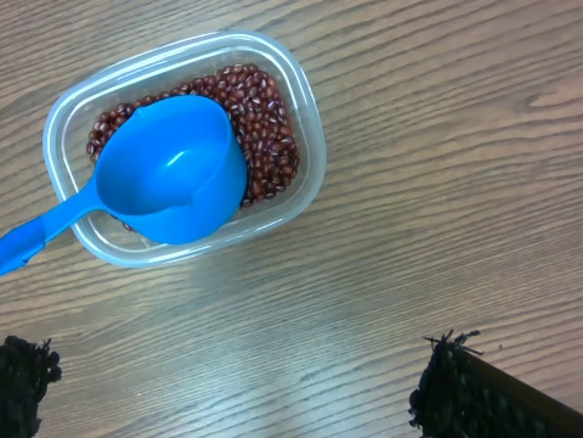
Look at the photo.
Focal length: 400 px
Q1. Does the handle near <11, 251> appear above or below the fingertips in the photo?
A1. above

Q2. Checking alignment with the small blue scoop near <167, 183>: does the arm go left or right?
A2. left

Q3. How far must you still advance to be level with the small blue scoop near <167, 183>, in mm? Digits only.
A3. 180

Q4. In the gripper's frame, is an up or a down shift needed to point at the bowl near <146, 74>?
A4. up

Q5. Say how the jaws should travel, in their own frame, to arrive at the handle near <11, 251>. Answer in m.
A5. 0.130 left / 0.040 down / 0.123 forward

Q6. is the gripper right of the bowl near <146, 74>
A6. yes

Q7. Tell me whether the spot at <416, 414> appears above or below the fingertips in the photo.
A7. below

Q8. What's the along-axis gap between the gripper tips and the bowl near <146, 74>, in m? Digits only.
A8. 0.172

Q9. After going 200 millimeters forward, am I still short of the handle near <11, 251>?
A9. no

